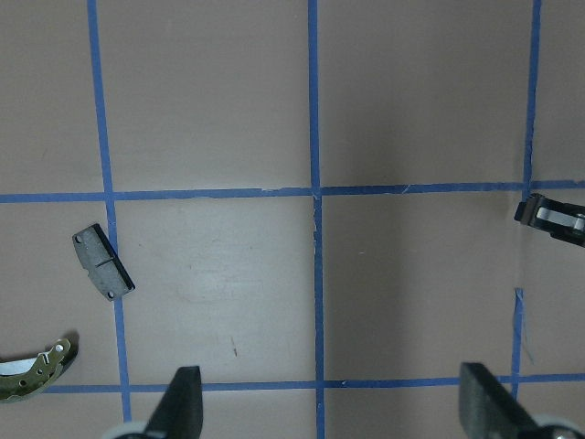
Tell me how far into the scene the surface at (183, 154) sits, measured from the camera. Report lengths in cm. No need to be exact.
48 centimeters

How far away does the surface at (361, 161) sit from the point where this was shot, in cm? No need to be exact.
49 centimeters

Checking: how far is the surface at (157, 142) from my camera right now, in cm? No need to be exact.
48 centimeters

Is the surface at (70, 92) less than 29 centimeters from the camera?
no

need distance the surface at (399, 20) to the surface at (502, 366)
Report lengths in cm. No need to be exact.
43 centimeters

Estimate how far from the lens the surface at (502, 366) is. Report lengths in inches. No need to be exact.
21 inches

